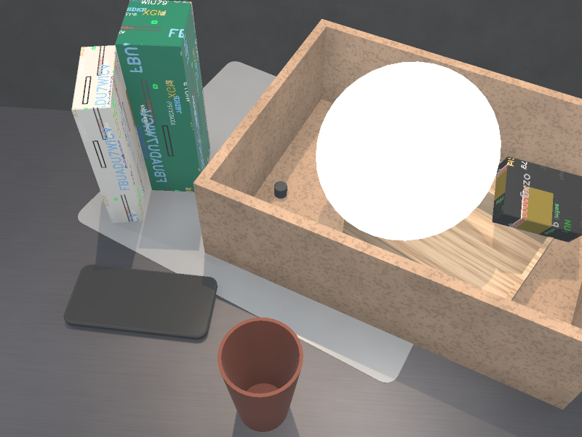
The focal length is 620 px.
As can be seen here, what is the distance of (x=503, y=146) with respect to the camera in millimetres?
765

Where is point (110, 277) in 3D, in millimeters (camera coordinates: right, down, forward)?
(-194, 64, 665)

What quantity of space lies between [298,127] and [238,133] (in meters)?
0.175

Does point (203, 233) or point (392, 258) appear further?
point (203, 233)

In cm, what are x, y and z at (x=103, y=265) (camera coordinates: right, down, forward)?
(-20.5, 5.1, 67.7)

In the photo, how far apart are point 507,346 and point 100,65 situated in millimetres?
472

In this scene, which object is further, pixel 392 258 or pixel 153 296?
pixel 153 296

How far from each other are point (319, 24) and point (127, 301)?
400 mm

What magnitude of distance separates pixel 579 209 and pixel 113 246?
0.511 meters

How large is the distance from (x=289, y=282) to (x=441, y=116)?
0.783ft

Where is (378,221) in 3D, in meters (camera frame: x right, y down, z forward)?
(0.092, 0.003, 0.649)

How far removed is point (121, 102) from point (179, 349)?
0.859ft

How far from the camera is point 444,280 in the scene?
539 millimetres

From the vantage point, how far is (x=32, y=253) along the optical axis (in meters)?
0.694

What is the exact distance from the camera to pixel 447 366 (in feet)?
2.031

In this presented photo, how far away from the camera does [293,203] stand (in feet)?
2.421

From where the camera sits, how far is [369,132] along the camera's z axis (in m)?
0.678

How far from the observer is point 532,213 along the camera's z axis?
2.123 feet

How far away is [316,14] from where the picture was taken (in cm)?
108.3

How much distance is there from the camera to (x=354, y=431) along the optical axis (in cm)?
57.9
